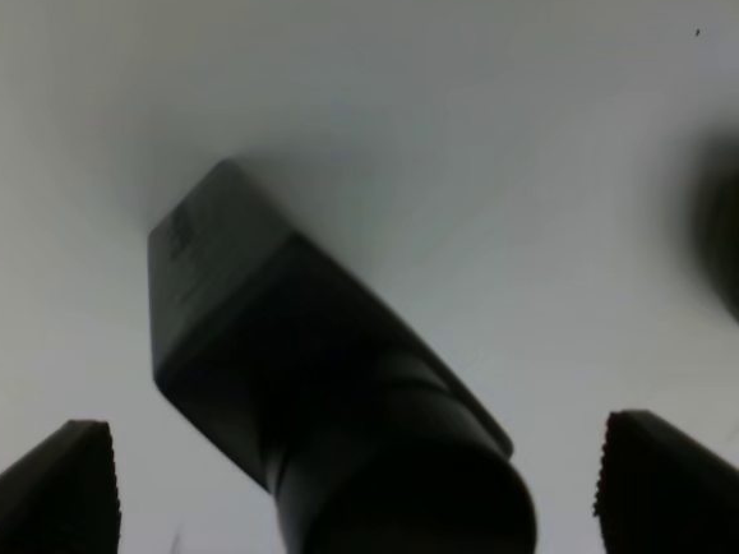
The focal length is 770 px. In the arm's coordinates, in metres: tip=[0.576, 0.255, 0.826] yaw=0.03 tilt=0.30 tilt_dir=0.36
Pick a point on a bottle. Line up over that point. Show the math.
Bottle: at (304, 375)
Going straight down, the gripper lands at: (358, 441)
Gap right in the image ≈ -0.008 m
Gap up in the image ≈ 0.009 m
Image right, in the arm's axes = (cos(yaw), sin(yaw)) = (cos(0.03), sin(0.03)) = (1.000, 0.030)
Image up, in the arm's axes = (-sin(yaw), cos(yaw)) = (-0.030, 1.000)
Move = gap right × image right + gap up × image up = -0.008 × (1.000, 0.030) + 0.009 × (-0.030, 1.000) = (-0.008, 0.009) m
Target = tip + move = (0.576, 0.255) + (-0.008, 0.009) = (0.568, 0.264) m
Distance to move = √((-0.008)² + 0.009²) = 0.012 m
Lined up already (within 0.02 m)? 0.012 < 0.02, so yes
